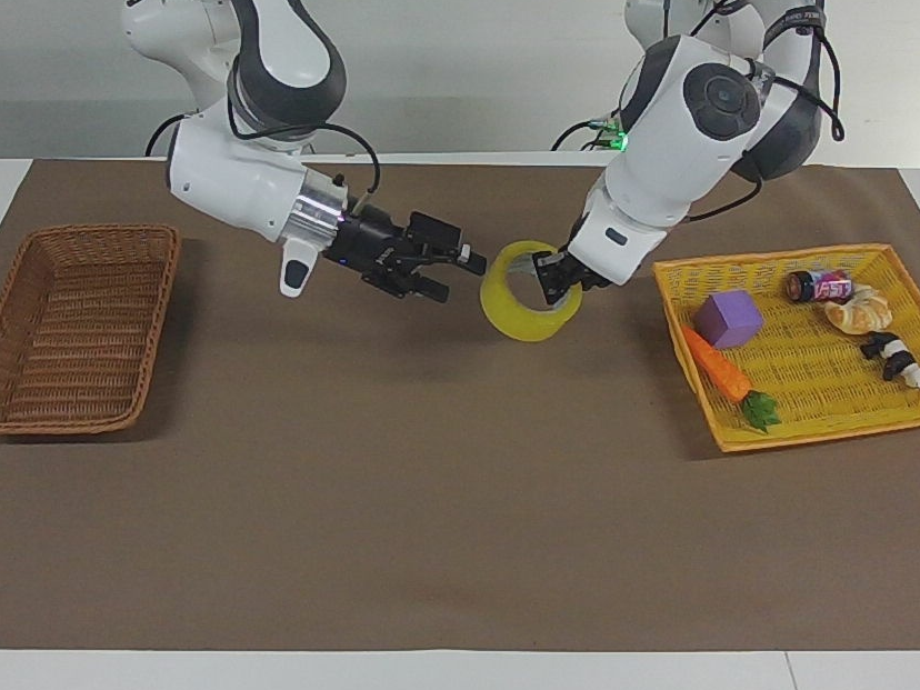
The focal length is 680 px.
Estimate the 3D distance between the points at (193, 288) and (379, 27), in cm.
94.0
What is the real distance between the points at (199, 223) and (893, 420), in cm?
108.9
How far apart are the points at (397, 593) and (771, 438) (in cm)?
51.7
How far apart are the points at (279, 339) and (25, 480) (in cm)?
37.1
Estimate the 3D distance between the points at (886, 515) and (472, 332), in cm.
59.6
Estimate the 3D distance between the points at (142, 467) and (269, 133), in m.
0.501
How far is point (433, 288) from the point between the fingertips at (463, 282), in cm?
4.7
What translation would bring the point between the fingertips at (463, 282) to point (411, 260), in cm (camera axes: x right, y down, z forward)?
-5.9, -2.3, -5.4
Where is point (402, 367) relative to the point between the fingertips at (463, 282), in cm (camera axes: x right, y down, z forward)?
-8.3, 11.9, 20.0
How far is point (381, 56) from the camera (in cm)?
176.9
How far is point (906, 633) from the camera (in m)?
0.804
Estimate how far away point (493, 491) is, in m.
0.892
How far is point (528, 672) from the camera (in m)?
0.772
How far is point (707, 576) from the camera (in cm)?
83.7
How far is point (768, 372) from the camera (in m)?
0.993
